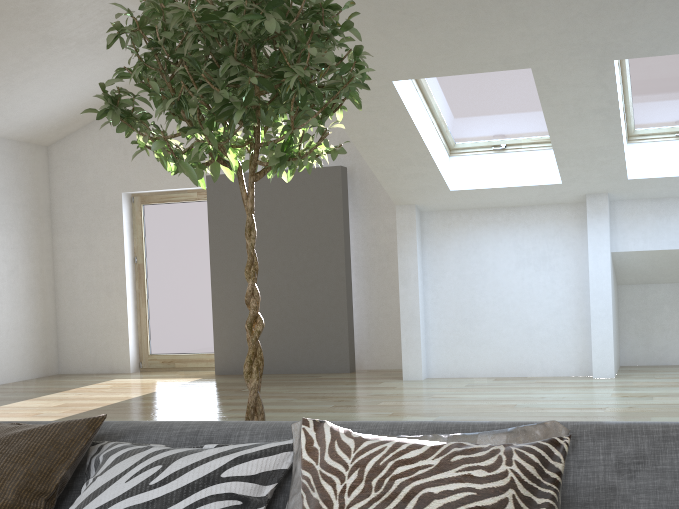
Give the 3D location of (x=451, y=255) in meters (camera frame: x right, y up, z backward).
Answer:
(1.10, -0.01, -8.69)

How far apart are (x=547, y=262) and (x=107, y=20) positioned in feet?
15.8

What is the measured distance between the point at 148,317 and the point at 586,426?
9.64 metres

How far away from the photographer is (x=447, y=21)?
5.96m

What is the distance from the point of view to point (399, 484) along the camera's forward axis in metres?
1.63

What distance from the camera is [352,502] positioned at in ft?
5.38

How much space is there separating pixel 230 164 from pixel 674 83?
215 inches

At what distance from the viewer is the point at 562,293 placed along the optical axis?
8.29 m

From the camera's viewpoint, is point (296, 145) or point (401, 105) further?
point (401, 105)

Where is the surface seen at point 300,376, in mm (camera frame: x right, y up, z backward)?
(-411, -1303, -9544)

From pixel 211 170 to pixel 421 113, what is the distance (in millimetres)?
4888

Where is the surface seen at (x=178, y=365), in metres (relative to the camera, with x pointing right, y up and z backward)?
(-1.91, -1.34, -10.93)

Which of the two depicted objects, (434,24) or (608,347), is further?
(608,347)

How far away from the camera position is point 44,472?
6.99 feet

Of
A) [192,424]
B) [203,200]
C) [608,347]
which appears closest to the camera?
[192,424]

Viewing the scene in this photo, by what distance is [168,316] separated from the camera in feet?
36.1

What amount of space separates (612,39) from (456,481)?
4.99 metres

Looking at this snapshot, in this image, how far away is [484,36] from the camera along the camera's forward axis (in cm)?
606

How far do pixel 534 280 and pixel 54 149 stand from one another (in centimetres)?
623

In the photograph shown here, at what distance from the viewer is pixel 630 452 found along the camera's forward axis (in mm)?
1817

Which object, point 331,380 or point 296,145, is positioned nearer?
point 296,145

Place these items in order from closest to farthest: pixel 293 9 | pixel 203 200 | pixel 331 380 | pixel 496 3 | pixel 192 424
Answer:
pixel 192 424 → pixel 293 9 → pixel 496 3 → pixel 331 380 → pixel 203 200

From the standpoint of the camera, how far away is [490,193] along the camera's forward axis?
8.27 meters
